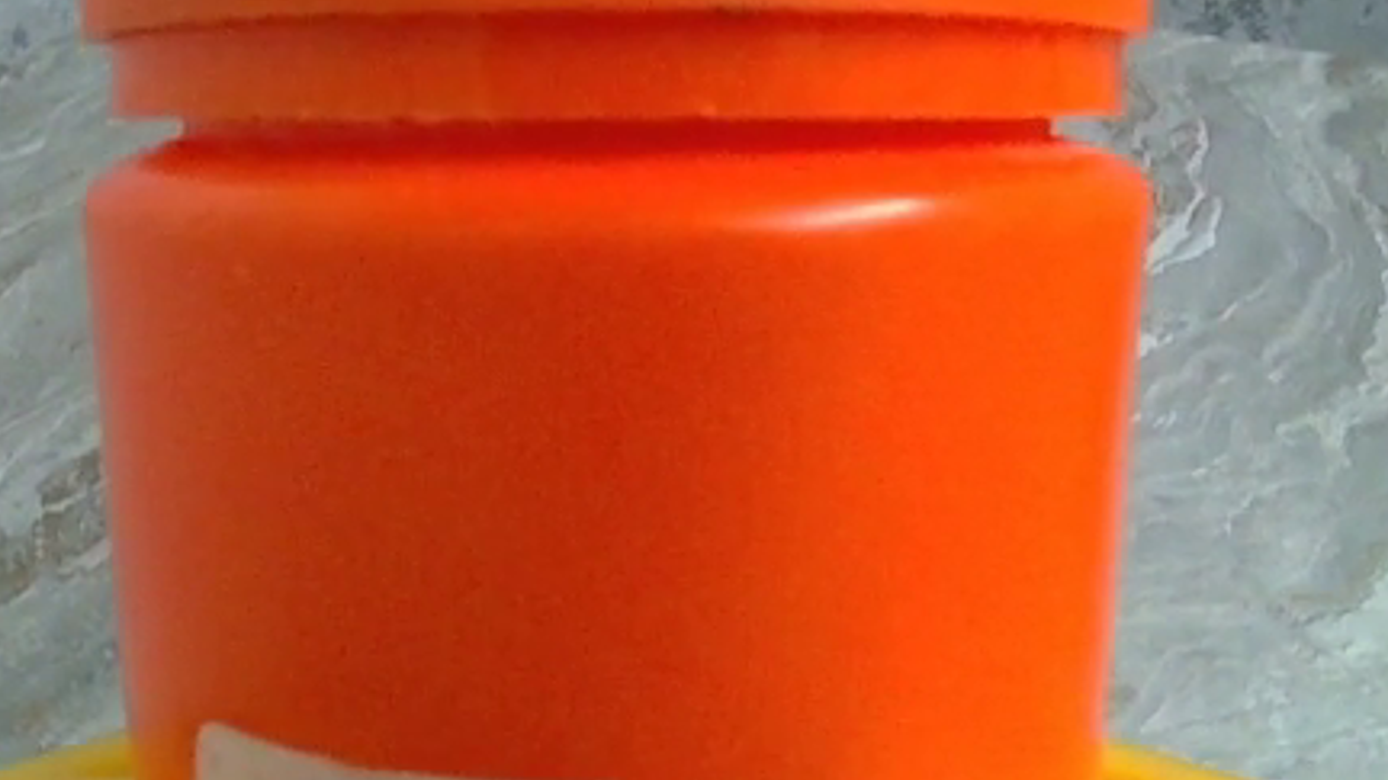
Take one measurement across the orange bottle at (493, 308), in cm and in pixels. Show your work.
Real size ≈ 4.6 cm
Endpoints: (97, 308), (1135, 308)
Size in the image = 1135 − 97 = 1038 px
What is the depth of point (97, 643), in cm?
34.8
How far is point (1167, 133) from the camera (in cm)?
51.1
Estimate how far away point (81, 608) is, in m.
0.357
